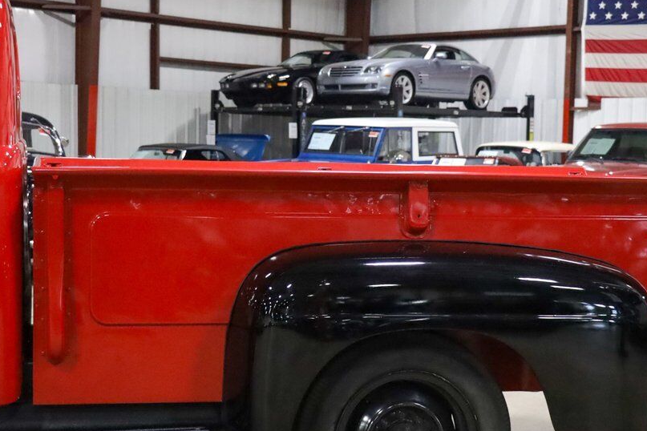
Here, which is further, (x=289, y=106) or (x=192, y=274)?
(x=289, y=106)

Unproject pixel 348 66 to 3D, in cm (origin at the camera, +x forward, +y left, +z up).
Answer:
(1734, -41, 245)

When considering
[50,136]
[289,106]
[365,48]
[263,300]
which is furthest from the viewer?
[365,48]

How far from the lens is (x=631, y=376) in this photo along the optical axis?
130 inches

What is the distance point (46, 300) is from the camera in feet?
10.3

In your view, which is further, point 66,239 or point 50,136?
point 50,136

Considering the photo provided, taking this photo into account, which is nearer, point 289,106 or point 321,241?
point 321,241

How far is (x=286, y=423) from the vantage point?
10.4 feet

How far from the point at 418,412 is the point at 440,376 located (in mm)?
161

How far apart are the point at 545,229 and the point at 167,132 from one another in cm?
1739

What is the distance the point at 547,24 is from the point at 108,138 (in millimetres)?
8989

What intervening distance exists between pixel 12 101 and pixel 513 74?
1929cm

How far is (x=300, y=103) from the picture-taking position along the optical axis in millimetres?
17877

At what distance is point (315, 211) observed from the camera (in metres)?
3.31

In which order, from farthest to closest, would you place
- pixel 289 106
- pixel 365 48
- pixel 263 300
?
pixel 365 48 → pixel 289 106 → pixel 263 300

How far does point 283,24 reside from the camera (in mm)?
22567

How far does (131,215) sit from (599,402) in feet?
5.21

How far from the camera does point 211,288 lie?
3.27 m

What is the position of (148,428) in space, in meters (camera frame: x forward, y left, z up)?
(3.27, 0.55, -0.67)

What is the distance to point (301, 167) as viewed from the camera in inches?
136

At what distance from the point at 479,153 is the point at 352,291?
13.1m

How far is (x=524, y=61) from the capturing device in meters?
21.6

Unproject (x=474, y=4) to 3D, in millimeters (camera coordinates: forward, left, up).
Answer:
(22284, -3186, 4462)
